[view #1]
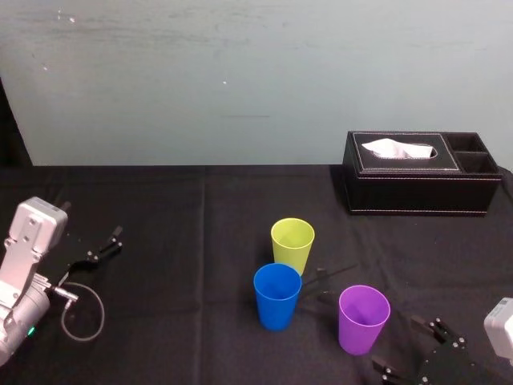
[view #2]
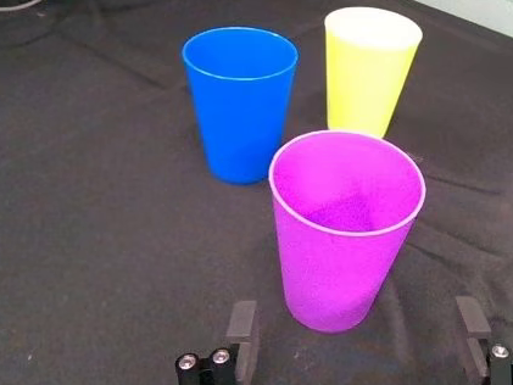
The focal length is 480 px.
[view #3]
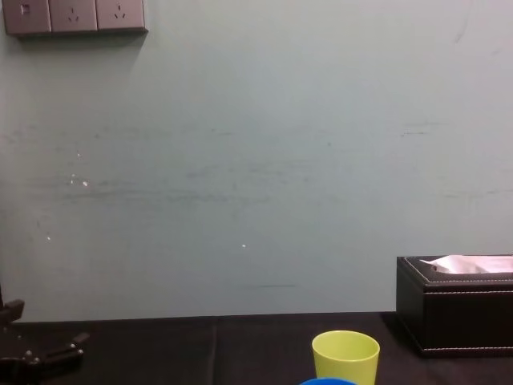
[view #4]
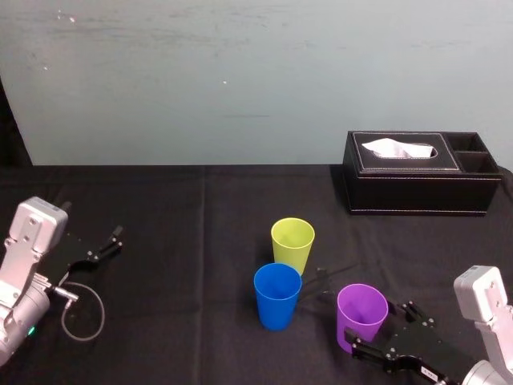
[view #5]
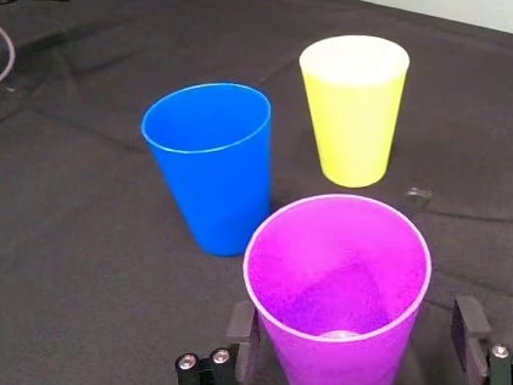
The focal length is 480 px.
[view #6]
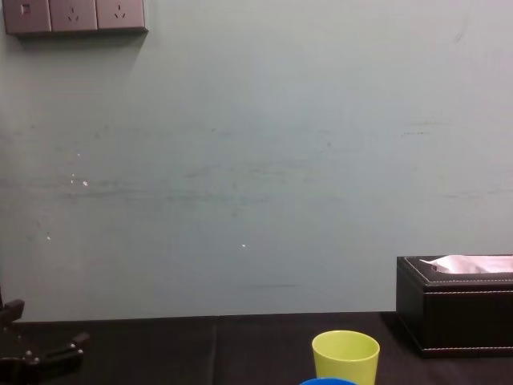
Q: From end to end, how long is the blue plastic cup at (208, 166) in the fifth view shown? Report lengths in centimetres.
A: 9.4 centimetres
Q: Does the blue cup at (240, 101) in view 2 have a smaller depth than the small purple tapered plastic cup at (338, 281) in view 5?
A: no
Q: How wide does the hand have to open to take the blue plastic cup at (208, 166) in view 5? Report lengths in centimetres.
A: 5.5 centimetres
